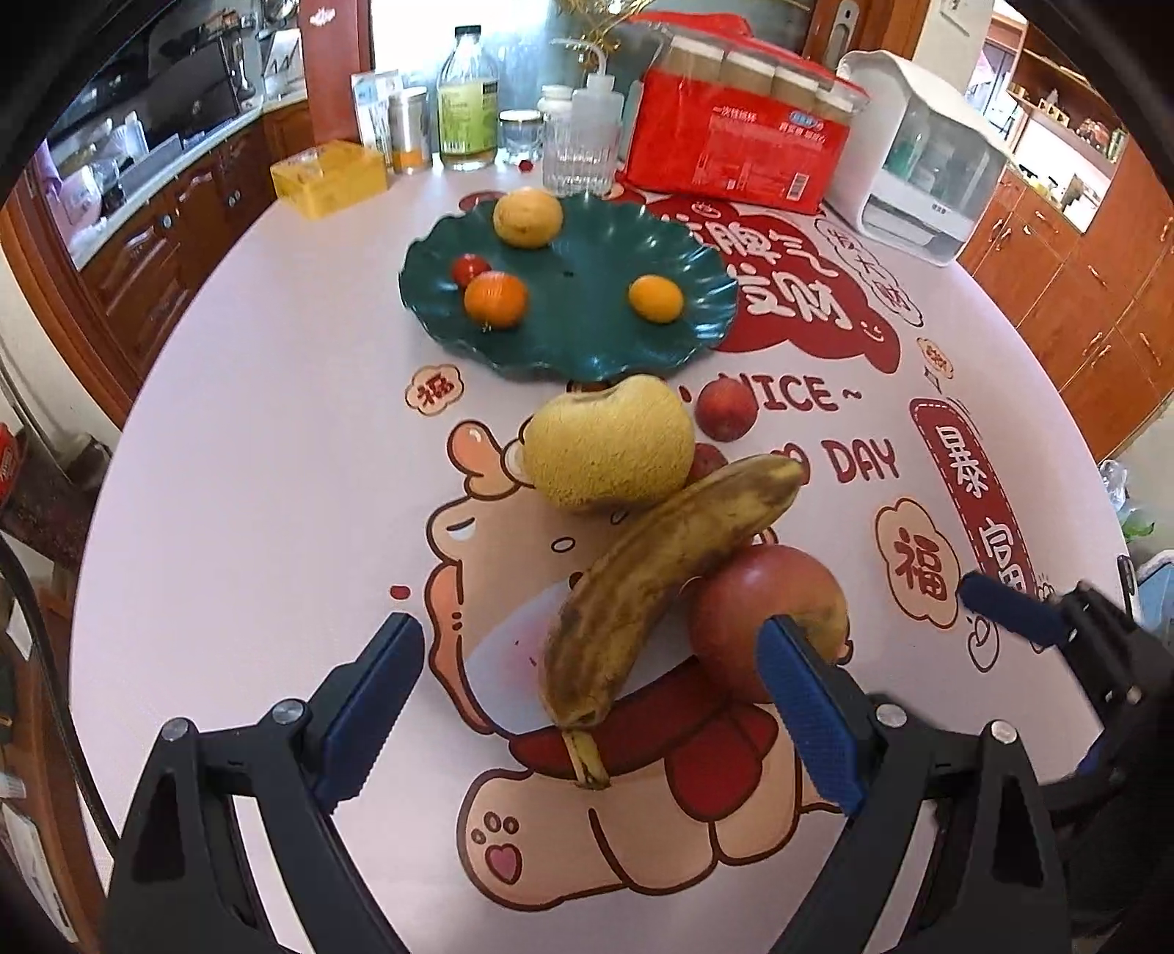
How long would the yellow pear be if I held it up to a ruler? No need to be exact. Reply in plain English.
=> Along its longest axis, the yellow pear measures 8cm.
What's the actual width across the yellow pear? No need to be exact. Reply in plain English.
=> The real width of the yellow pear is roughly 5cm.
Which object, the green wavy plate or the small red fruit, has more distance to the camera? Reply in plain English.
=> Comparing how far the green wavy plate and the small red fruit are from the camera, the farther is the green wavy plate.
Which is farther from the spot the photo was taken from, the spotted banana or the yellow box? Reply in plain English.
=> Comparing the spotted banana with the yellow box, the object at greater depth is the yellow box.
